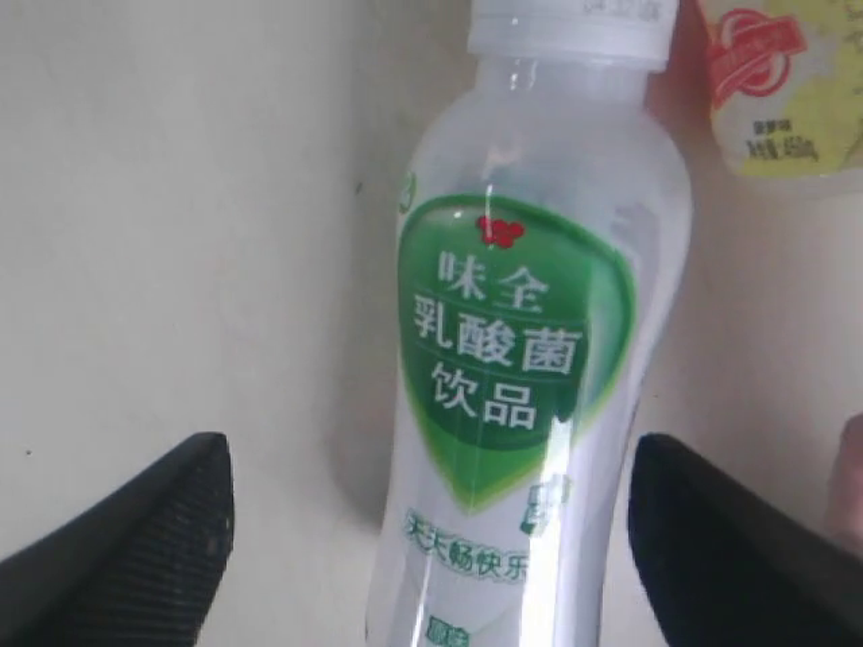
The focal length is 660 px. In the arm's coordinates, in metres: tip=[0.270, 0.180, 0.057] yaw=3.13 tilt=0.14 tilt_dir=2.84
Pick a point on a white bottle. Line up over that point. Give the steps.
White bottle: at (519, 351)
Going straight down, the gripper lands at: (408, 393)
Gap right in the image ≈ 0.020 m
Gap up in the image ≈ 0.017 m
Image right, in the arm's axes = (cos(yaw), sin(yaw)) = (cos(3.13), sin(3.13)) = (-1.000, 0.012)
Image up, in the arm's axes = (-sin(yaw), cos(yaw)) = (-0.012, -1.000)
Move = gap right × image right + gap up × image up = 0.020 × (-1.000, 0.012) + 0.017 × (-0.012, -1.000) = (-0.020, -0.017) m
New position = tip + move = (0.270, 0.180) + (-0.020, -0.017) = (0.250, 0.163) m
Distance to move = √((-0.020)² + (-0.017)²) = 0.026 m
Lined up before the move (within 0.02 m)? 0.026 ≥ 0.02, so no
